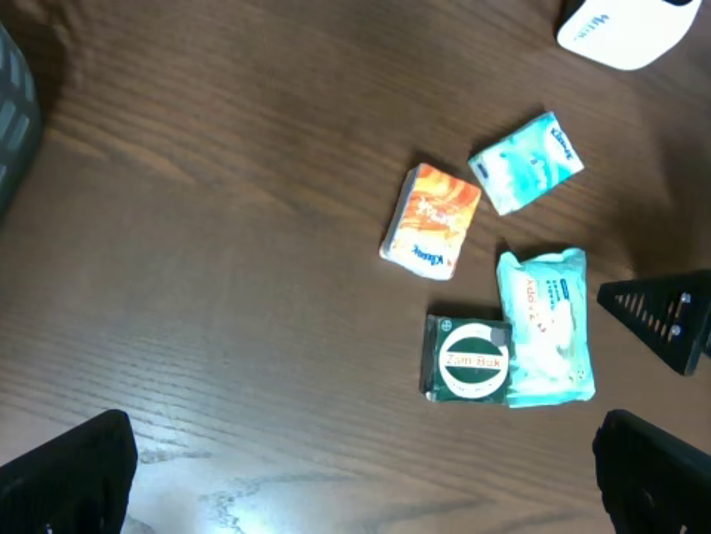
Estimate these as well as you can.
The small teal pack at (529,162) sits 36.8 cm from the camera.
From the fingertips, the distance to the orange packet comes to 27.4 cm.
With respect to the fingers, the small teal pack at (529,162) is located on the right.
